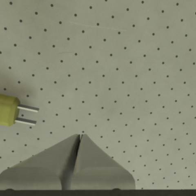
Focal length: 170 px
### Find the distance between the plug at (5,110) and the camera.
13.6cm

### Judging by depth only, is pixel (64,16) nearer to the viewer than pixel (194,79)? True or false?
true

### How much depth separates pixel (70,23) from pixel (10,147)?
2.4cm

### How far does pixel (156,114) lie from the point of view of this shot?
17.3cm

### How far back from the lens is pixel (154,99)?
16.8cm

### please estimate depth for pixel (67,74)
15.2cm

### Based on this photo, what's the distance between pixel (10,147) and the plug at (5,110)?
5.0cm

